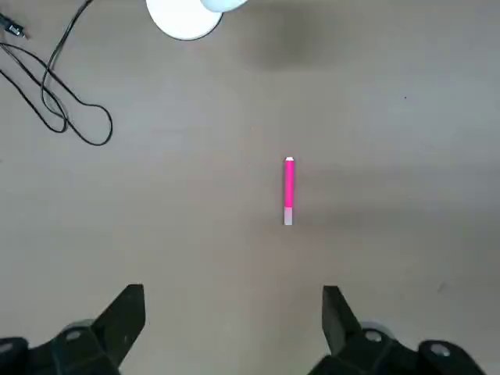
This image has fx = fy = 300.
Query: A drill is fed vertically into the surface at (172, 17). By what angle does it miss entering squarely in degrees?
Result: 5°.
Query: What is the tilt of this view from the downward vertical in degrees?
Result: 8°.
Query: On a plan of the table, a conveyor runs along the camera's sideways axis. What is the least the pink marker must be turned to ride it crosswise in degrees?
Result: 3°.
